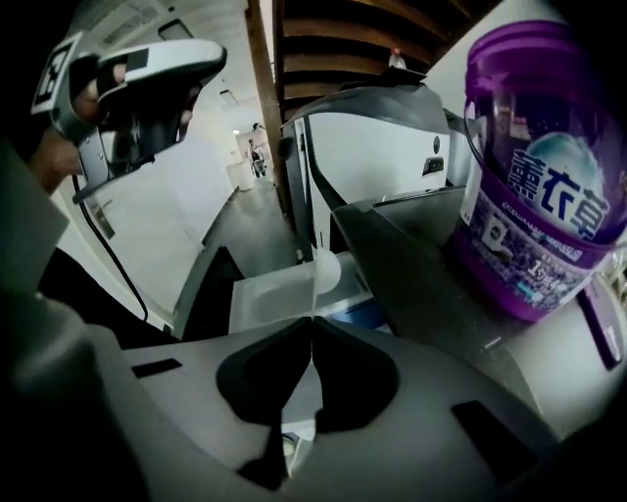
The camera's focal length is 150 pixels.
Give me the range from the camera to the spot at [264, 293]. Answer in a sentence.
That's 16.0 centimeters.
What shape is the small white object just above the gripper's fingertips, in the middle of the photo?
Round
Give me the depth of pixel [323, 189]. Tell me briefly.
Estimated at 47.6 centimeters.
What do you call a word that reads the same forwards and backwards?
A palindrome
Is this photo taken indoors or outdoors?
Indoors
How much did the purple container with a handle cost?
Can't tell from the photo
